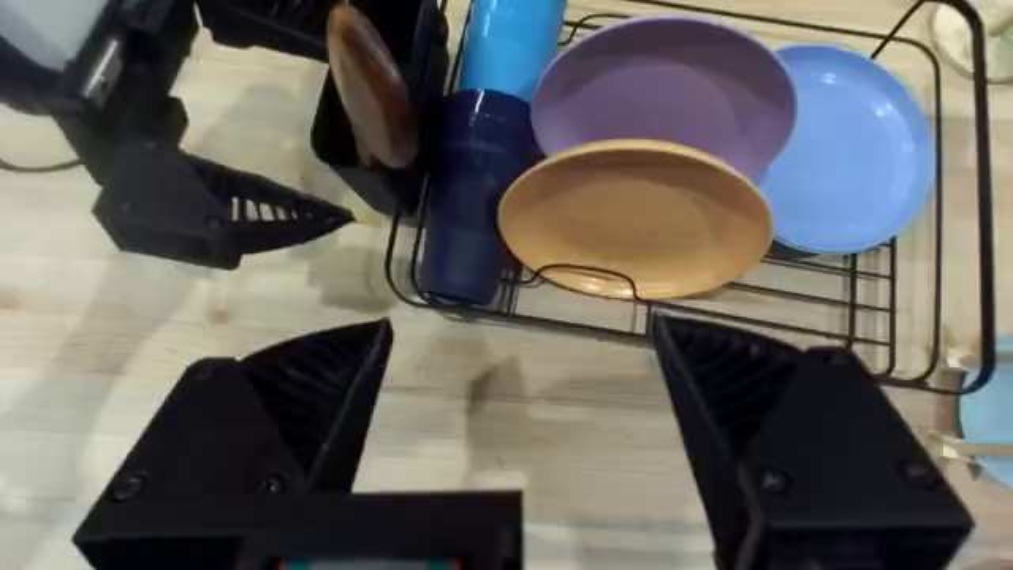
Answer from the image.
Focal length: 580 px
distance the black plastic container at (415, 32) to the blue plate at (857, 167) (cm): 36.4
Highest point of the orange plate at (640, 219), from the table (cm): 15.8
